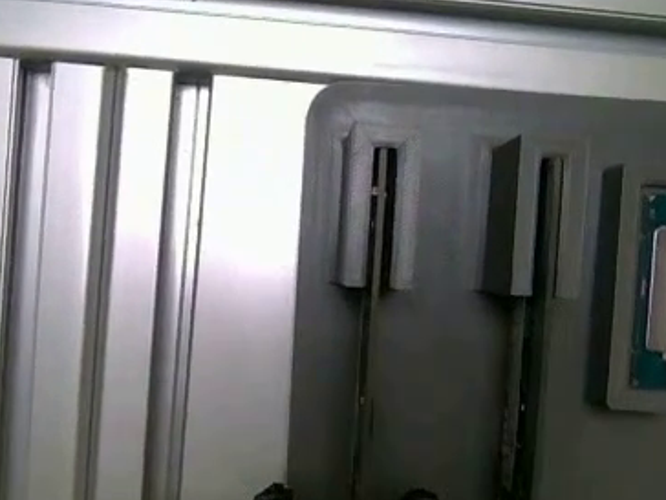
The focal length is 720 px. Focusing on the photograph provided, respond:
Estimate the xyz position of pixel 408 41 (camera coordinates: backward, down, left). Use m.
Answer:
(-0.186, -0.052, -0.019)

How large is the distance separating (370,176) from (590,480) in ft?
0.31

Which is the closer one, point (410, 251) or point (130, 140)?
point (410, 251)

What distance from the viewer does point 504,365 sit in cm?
17.8

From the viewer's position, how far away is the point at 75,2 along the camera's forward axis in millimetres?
183

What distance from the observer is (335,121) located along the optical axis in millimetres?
178

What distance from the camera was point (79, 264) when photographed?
0.18 meters

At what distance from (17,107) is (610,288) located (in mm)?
153

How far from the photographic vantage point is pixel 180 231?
0.605 feet

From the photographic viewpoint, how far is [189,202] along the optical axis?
185 millimetres

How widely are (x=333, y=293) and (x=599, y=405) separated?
71 mm

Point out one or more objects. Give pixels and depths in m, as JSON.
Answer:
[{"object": "grey holder", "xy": [434, 405], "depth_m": 0.176}, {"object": "ram", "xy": [368, 350], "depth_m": 0.173}]

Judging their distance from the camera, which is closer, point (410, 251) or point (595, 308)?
point (410, 251)

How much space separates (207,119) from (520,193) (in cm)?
7.9

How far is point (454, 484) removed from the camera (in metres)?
0.18

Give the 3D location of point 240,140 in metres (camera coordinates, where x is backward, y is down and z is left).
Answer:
(-0.183, -0.027, 0.024)

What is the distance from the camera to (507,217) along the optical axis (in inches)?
6.42
